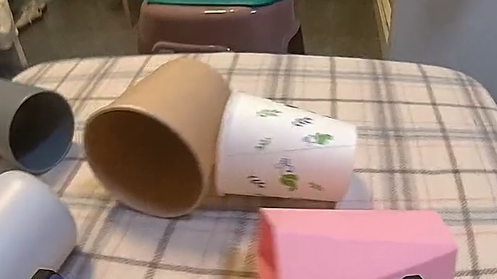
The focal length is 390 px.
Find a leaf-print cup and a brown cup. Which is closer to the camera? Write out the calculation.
Leaf-print cup: pixel (274, 148), depth ≈ 22.8 cm
Brown cup: pixel (152, 142), depth ≈ 30.1 cm
Compare the depths: 22.8 < 30.1
Answer: leaf-print cup
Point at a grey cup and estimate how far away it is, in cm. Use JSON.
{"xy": [22, 123], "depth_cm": 33.9}
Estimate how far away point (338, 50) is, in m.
1.521
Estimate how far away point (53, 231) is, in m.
0.215
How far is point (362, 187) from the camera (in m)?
0.269
